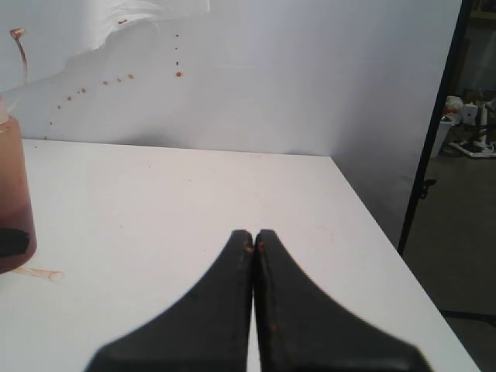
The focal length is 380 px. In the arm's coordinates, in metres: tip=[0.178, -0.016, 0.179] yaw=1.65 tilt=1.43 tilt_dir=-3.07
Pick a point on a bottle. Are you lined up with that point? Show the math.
Bottle: pixel (12, 194)
Where the gripper would land if lowered straight down: below the image
Gap right in the image ≈ -0.182 m
Gap up in the image ≈ 0.179 m
Image right, in the arm's axes = (cos(yaw), sin(yaw)) = (cos(1.65), sin(1.65)) = (-0.079, 0.997)
Image up, in the arm's axes = (-sin(yaw), cos(yaw)) = (-0.997, -0.079)
Move = gap right * image right + gap up * image up = -0.182 * (-0.079, 0.997) + 0.179 * (-0.997, -0.079) = (-0.164, -0.196) m
Target = tip + move = (0.178, -0.016) + (-0.164, -0.196) = (0.014, -0.212) m
Distance to move = sqrt((-0.164)^2 + (-0.196)^2) = 0.256 m
Lined up (within 0.02 m)? 0.256 >= 0.02, so no
